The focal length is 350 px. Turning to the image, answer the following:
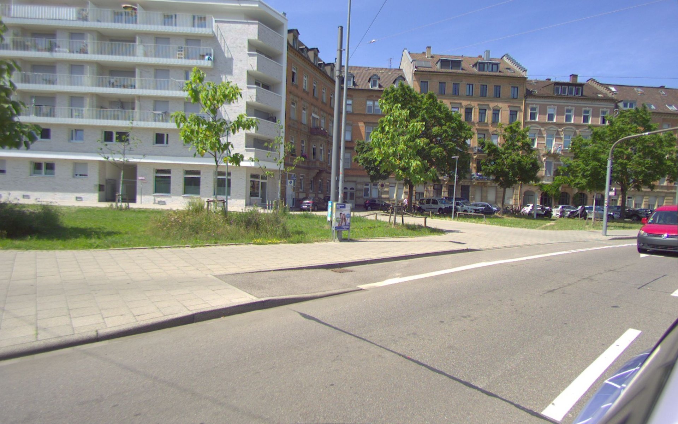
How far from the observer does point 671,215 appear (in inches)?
533

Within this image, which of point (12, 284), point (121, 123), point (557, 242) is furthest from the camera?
point (121, 123)

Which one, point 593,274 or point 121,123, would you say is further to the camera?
point 121,123

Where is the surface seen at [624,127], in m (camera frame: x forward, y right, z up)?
(31.52, 26.07, 6.97)

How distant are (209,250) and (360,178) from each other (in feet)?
132

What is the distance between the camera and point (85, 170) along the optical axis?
32.5 m

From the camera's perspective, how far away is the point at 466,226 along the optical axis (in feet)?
67.1

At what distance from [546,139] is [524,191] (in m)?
7.66

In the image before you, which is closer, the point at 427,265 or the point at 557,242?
the point at 427,265

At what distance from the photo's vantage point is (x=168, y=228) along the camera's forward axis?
33.5ft

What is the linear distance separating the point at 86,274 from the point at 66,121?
33.1 metres

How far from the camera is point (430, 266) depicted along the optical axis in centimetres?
866

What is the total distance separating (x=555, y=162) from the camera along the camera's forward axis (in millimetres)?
49185

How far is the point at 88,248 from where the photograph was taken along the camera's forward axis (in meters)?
7.94

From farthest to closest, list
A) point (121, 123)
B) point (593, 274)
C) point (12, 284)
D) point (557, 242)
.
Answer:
point (121, 123) → point (557, 242) → point (593, 274) → point (12, 284)

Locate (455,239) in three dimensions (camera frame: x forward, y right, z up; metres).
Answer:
(14.19, 4.89, -1.24)

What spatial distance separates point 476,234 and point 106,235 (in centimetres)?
1456

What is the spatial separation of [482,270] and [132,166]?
39.7 metres

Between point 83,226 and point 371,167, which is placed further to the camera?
point 371,167

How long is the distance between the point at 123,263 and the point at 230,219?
497 cm

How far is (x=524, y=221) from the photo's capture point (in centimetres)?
2712

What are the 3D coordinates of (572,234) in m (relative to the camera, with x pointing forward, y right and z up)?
(18.77, 12.73, -1.39)

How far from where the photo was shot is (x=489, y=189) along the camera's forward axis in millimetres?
49073
